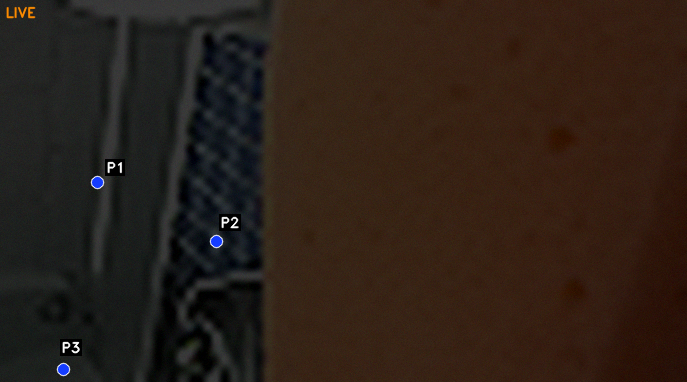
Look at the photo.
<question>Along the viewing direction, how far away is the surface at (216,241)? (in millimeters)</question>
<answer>Around 1086 mm</answer>
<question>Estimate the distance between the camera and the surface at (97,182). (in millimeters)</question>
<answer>Around 1131 mm</answer>
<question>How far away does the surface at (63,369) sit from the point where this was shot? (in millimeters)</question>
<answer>Around 1066 mm</answer>
